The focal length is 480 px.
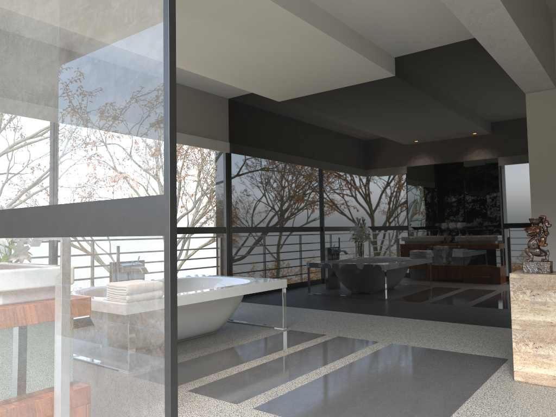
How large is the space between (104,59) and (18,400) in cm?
251

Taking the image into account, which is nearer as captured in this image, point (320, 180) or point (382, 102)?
point (382, 102)

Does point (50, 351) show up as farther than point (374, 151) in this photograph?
No

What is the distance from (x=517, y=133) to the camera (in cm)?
479

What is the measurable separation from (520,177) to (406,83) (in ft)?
5.36

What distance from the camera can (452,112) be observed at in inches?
204

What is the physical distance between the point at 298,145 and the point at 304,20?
242cm

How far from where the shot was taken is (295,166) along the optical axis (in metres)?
6.41

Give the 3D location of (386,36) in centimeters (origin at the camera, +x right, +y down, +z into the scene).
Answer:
(113, -174, 499)

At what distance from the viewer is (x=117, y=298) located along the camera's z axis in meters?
2.31

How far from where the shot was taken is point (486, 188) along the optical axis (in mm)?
4950

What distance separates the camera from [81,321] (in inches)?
74.1

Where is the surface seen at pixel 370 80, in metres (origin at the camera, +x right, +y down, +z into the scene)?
(1.10, -1.47, 5.76)

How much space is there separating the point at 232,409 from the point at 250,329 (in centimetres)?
225

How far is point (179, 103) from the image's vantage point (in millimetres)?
6436

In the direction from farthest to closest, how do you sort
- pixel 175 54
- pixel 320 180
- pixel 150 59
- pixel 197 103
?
1. pixel 197 103
2. pixel 320 180
3. pixel 150 59
4. pixel 175 54

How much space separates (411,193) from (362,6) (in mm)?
2132

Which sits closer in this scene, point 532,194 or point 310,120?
point 532,194

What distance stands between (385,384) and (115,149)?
295cm

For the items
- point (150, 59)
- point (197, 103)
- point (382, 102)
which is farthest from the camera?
point (197, 103)

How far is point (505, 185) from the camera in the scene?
4.84m

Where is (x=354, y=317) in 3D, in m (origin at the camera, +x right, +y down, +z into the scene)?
(0.87, 1.30, 5.50)

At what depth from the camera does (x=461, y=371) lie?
3353 mm
